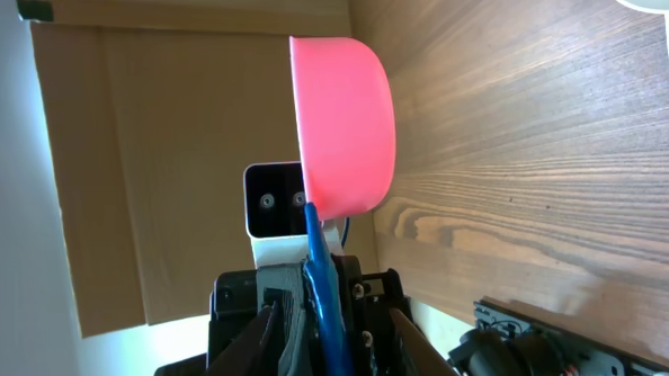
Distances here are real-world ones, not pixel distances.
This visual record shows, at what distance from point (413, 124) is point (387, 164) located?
26.48 inches

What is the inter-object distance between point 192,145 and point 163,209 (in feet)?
0.547

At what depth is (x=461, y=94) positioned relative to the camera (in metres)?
0.630

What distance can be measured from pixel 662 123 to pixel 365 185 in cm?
39.6

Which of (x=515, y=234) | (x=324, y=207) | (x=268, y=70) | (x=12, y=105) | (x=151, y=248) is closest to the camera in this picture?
(x=324, y=207)

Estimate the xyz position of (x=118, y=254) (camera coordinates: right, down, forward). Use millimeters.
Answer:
(-495, 154, 828)

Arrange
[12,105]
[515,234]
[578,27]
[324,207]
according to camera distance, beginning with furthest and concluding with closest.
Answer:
[12,105] > [515,234] > [578,27] > [324,207]

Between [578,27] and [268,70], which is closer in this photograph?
[578,27]

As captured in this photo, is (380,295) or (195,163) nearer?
(380,295)

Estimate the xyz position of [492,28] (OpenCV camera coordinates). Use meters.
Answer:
(0.238, -0.240, 0.550)

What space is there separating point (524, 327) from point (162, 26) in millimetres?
950

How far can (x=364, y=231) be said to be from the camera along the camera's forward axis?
1017 millimetres

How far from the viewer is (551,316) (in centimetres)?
51.1

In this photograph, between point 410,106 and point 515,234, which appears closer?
point 515,234

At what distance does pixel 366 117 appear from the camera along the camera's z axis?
0.430 ft

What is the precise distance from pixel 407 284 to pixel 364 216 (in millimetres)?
224

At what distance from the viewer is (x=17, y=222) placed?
161.5 cm

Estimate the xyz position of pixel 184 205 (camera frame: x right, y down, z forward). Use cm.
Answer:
(-36.2, 4.2, 87.5)

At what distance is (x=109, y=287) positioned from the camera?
823 mm

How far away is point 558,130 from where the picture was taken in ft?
1.540

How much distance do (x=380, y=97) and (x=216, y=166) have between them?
32.48 inches

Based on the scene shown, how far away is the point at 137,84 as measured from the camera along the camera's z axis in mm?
843

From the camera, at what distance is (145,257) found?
84.8 centimetres
